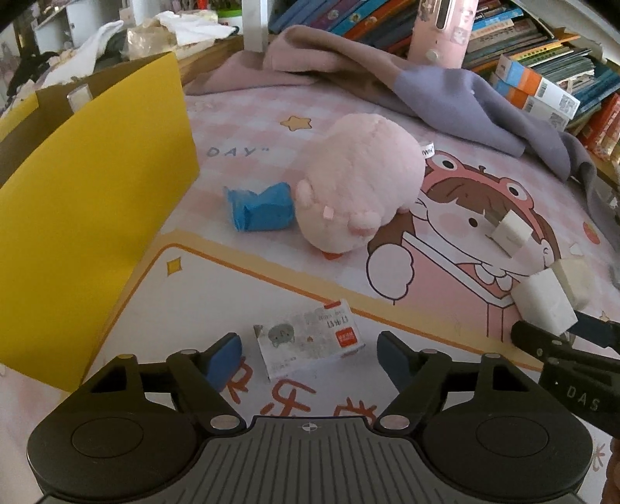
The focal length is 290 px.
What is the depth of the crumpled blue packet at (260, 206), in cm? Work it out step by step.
True span ≈ 2.7 cm
Edge pixels: (259, 193), (263, 231)
Span in pixels = √((263 − 259)² + (231 − 193)²) = 38 px
Depth = focal length × true span ÷ span in pixels = 290 × 2.7 ÷ 38 = 20.6 cm
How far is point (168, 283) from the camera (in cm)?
17.9
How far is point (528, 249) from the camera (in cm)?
21.4
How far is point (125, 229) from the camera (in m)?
0.162
